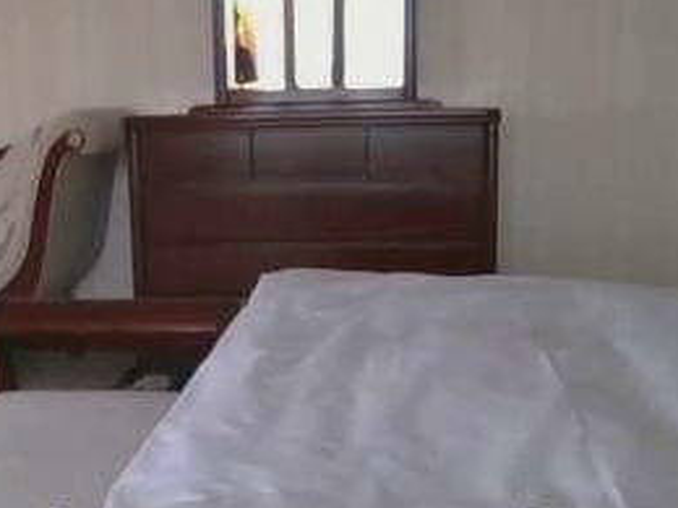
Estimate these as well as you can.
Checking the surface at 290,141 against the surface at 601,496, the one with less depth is the surface at 601,496.
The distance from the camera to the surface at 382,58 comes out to 3.56 m.
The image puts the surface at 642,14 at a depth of 3.54 m.
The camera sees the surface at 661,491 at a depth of 0.83 m.
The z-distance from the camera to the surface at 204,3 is 3.56 m.
